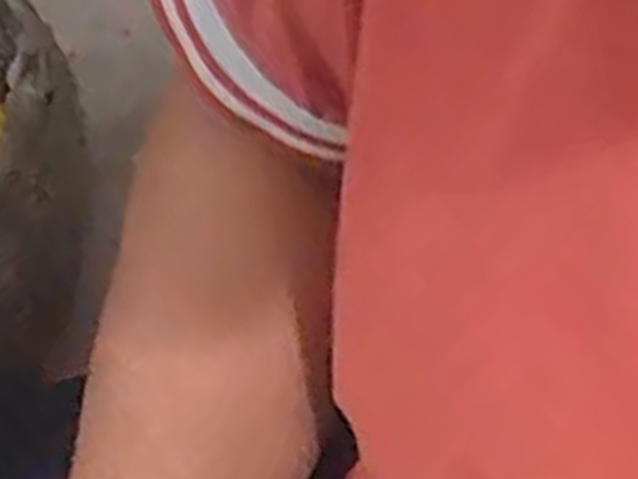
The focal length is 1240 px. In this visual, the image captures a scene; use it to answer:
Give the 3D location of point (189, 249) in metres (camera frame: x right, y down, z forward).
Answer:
(-0.039, 0.003, 0.374)

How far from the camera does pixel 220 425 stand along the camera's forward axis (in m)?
0.36

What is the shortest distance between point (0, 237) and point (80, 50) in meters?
0.56

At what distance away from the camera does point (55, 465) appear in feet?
1.66

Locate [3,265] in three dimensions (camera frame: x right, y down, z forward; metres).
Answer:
(-0.201, 0.017, 0.790)

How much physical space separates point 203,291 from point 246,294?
1.3 cm

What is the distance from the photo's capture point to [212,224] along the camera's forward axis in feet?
1.22

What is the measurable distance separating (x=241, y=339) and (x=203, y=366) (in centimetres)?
1.4

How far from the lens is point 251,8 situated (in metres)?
0.33

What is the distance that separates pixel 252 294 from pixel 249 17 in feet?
0.27

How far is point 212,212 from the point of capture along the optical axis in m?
0.37

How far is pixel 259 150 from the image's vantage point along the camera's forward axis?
1.229 ft

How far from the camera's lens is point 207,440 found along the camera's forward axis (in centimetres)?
36.0

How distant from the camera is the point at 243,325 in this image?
1.204 feet

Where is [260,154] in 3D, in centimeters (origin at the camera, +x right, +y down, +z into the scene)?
(-1.8, -2.5, 37.4)

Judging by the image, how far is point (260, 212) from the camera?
0.37m
